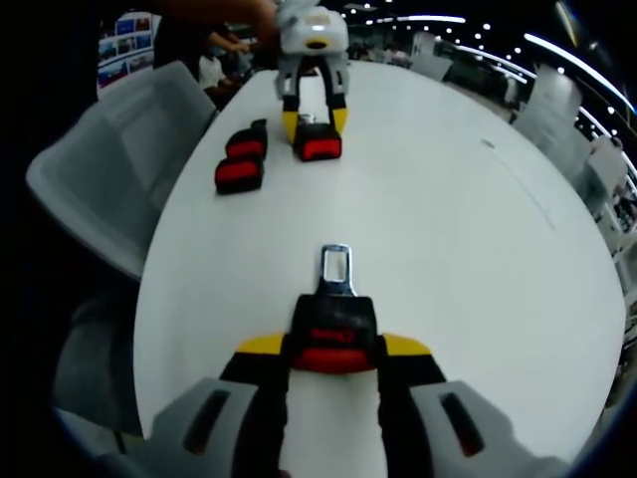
Relative to the camera, pixel <362, 332> sits at a depth of one hundred eleven millimetres.
The photo places pixel <283, 174> at a depth of two hundred twenty-four millimetres.
Of the two, pixel <209, 202> and pixel <497, 314>, the one nearest the camera is pixel <497, 314>.
Measured from the camera, the closer of pixel <250, 283> and pixel <276, 217> is pixel <250, 283>.
The range from the camera to pixel <469, 324> is one hundred thirty-one millimetres.
